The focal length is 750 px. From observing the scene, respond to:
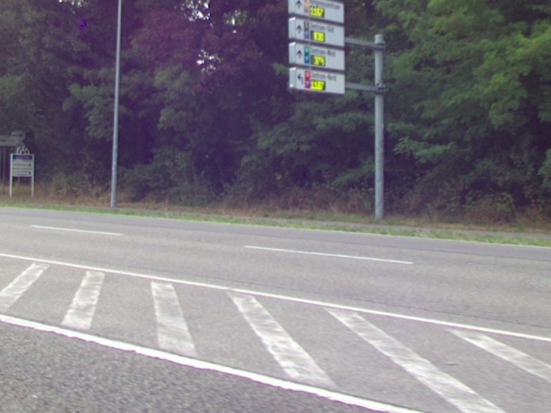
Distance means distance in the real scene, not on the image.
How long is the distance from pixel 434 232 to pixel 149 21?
15294 mm

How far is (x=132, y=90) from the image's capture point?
25557 mm

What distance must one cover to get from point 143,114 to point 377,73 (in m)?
11.7

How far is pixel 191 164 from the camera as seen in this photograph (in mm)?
26378

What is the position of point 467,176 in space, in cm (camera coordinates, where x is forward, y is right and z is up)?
(1955, 473, 78)

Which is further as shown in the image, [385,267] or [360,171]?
[360,171]

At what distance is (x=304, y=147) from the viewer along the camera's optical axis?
2230 cm

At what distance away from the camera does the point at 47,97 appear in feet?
114

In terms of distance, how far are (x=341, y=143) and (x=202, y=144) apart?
527cm

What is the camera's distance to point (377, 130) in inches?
789

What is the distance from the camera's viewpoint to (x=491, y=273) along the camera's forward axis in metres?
10.00

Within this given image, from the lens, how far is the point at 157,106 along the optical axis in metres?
26.5

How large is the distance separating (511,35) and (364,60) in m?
3.90

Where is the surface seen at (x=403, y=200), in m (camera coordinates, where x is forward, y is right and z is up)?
(22.03, 3.57, 0.21)

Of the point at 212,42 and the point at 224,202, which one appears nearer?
the point at 212,42

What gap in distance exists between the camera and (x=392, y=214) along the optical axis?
21.6 metres

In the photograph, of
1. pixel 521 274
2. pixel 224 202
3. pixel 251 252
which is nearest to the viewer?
pixel 521 274

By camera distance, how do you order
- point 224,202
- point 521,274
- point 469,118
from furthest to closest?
point 224,202 > point 469,118 > point 521,274

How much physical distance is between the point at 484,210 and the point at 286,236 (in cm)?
654

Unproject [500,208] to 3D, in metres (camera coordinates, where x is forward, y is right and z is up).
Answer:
(18.52, 5.23, -0.01)

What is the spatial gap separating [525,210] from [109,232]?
10044 mm

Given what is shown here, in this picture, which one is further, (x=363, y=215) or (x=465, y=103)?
(x=363, y=215)

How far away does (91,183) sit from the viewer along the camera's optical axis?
30198mm
